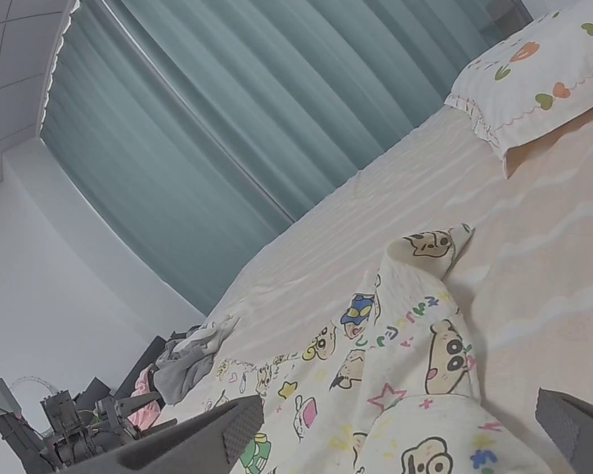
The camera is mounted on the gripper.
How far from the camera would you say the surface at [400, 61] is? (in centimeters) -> 123.5 cm
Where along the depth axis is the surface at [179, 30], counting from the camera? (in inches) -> 60.6 in
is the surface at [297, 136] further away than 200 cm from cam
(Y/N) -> N
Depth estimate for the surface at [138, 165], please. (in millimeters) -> 2174 mm
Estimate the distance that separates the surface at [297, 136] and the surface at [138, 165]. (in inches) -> 51.9 in
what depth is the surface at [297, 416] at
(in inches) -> 10.2 in
